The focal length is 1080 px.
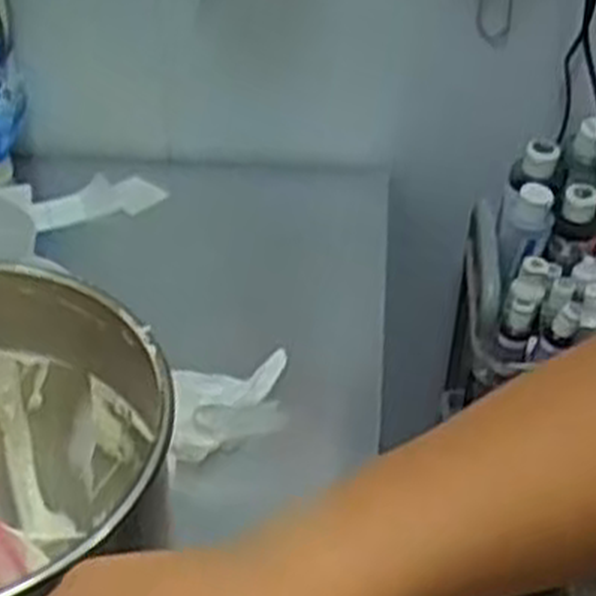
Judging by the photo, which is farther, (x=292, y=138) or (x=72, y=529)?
(x=292, y=138)

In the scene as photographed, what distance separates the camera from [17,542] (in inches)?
22.95

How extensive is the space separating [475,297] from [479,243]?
0.049m

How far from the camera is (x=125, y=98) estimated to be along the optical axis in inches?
46.95

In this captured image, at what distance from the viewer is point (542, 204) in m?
0.921

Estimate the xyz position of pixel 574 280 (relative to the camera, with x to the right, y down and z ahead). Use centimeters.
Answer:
(23.4, -1.4, 93.0)

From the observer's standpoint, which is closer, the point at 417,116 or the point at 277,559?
the point at 277,559

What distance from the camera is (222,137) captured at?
121.7cm

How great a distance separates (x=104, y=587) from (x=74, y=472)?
0.318m

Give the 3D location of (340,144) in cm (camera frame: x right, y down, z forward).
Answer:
(4.6, -16.7, 120.3)

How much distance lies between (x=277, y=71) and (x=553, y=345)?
0.413m

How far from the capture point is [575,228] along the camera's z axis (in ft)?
3.069

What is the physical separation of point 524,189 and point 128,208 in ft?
1.180

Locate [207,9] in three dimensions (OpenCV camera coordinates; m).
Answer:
(-0.088, -0.277, 1.060)

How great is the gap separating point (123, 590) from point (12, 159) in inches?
31.96

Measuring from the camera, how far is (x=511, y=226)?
951 millimetres

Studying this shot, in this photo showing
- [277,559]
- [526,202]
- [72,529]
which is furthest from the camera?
[526,202]

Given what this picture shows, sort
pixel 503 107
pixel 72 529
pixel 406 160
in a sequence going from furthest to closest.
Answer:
pixel 406 160 → pixel 503 107 → pixel 72 529

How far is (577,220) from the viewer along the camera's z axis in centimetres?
93.7

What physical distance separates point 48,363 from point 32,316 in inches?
1.42

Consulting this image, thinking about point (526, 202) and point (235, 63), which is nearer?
point (526, 202)

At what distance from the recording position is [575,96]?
3.276 ft

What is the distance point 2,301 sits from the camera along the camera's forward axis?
0.582m
